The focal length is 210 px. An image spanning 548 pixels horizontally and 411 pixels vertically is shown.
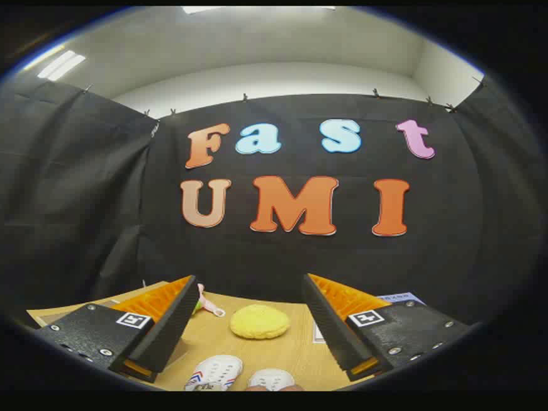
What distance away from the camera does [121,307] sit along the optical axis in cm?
7.5

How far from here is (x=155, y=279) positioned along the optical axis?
2.945 feet

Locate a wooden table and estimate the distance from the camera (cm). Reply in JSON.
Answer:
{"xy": [205, 343], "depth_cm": 44.6}

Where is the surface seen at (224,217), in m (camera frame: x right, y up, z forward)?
(-0.204, -0.057, 0.842)

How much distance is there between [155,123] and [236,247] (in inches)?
39.87

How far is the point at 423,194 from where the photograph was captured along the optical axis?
2.213 feet

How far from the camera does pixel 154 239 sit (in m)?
0.92

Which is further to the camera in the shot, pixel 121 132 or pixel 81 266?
pixel 121 132

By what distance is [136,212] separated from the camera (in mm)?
933

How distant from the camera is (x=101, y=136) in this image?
70.7cm

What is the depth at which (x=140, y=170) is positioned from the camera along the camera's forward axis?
0.96m

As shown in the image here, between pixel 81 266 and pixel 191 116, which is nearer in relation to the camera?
pixel 81 266

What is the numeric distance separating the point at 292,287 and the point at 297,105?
885 millimetres

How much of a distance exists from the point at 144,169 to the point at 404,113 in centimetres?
137.6

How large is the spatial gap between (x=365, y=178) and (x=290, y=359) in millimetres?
733

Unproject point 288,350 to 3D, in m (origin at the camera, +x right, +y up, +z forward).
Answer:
(0.054, -0.451, 0.427)

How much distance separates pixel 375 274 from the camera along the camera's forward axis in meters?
0.69
